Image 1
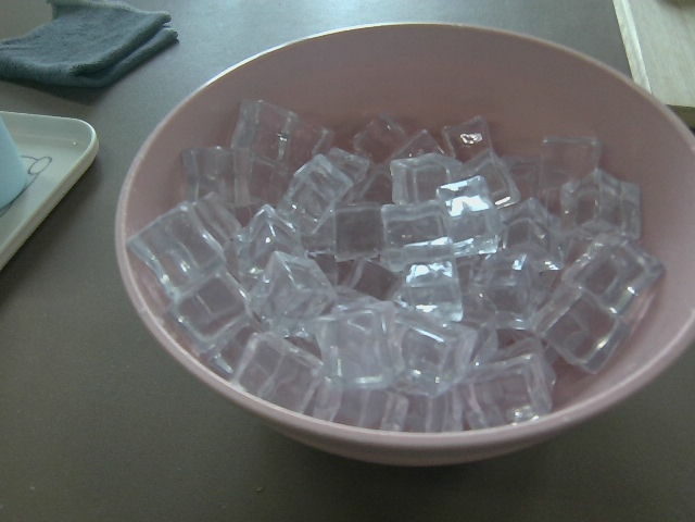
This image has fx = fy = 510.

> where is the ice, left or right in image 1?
right
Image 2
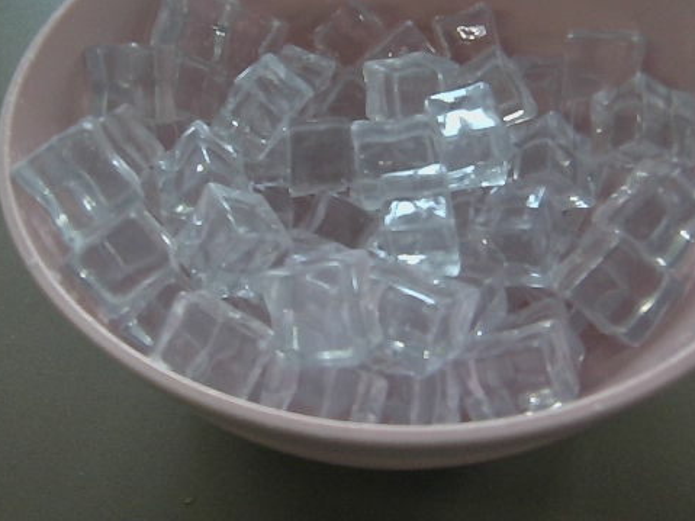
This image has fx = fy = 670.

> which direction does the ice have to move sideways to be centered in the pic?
left
